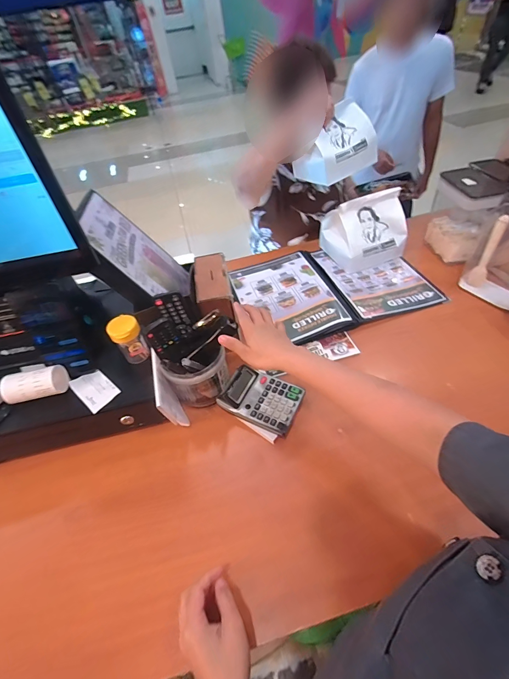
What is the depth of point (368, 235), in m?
0.73
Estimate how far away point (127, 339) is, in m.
0.50
